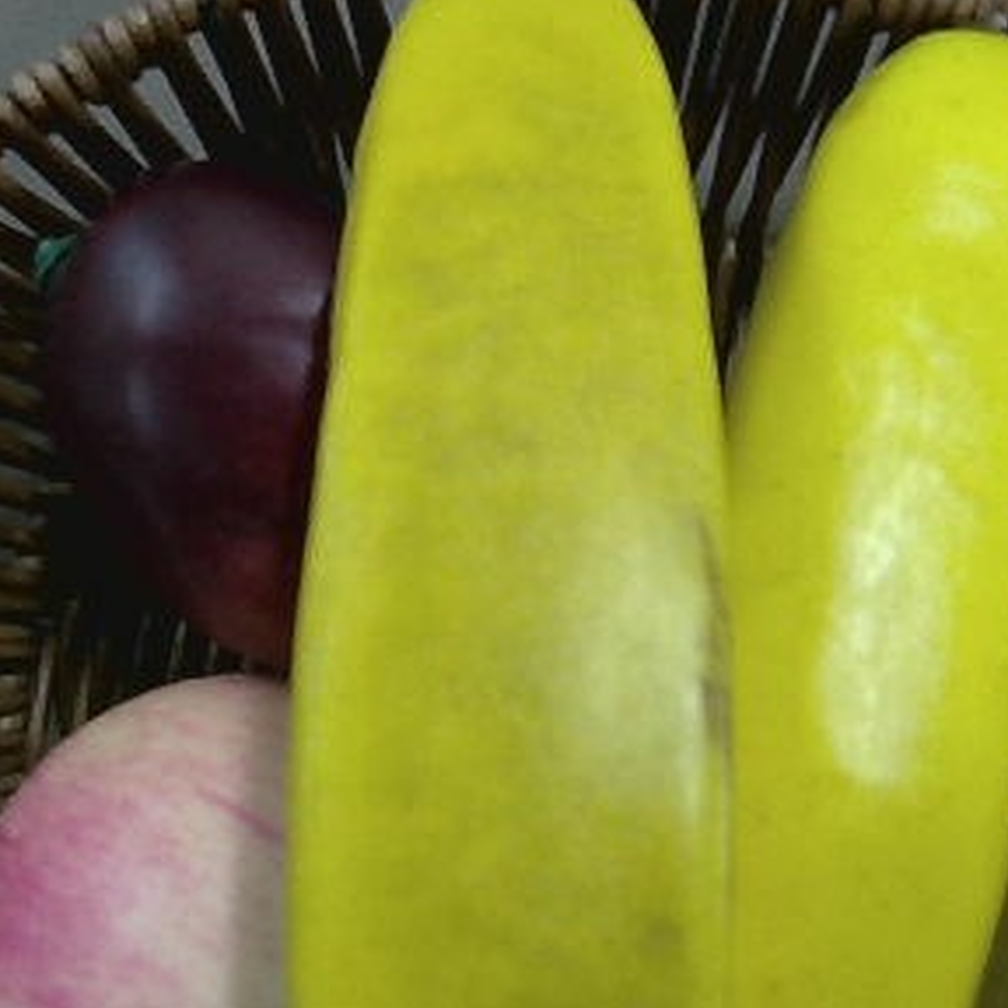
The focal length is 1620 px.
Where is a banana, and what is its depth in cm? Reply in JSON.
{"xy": [512, 642], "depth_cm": 12.9}
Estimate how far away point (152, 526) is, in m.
0.203
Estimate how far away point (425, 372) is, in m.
0.139
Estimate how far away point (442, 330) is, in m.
0.141
